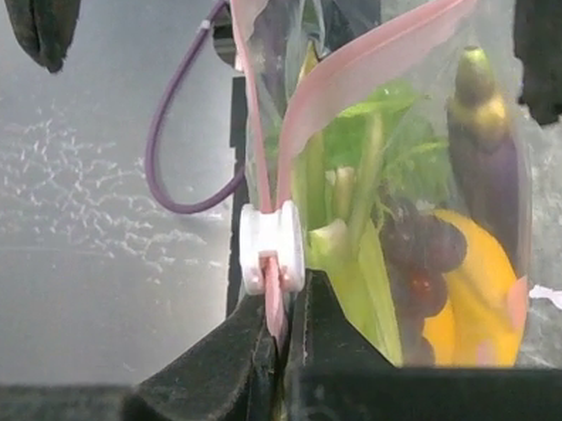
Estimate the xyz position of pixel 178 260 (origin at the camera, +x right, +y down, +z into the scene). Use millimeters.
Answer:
(-82, 40, 506)

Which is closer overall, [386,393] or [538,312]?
[386,393]

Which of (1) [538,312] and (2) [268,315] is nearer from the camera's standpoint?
(2) [268,315]

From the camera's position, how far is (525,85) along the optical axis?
93 mm

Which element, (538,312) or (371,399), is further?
(538,312)

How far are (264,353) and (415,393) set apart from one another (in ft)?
0.205

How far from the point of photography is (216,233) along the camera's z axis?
19.81 inches

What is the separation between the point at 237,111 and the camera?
529mm

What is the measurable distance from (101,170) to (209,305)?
0.160m

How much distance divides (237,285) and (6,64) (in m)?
0.332

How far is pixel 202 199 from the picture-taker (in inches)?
20.21

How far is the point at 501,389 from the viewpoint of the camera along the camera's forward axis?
0.033 meters

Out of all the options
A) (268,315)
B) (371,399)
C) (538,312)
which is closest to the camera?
(371,399)

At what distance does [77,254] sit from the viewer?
0.531 m

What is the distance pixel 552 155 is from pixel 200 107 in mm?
292

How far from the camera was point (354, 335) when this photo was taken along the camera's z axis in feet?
0.327

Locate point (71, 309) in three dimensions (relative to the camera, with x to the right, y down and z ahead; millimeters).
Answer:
(-171, 82, 518)

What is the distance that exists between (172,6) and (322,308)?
52.2cm

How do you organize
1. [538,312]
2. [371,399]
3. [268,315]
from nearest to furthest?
[371,399]
[268,315]
[538,312]

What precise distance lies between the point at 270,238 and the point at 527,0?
0.185 feet

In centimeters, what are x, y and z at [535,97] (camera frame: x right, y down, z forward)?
(3.8, -1.7, 9.0)

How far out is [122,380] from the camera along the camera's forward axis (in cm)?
48.9

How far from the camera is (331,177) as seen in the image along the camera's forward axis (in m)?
0.166
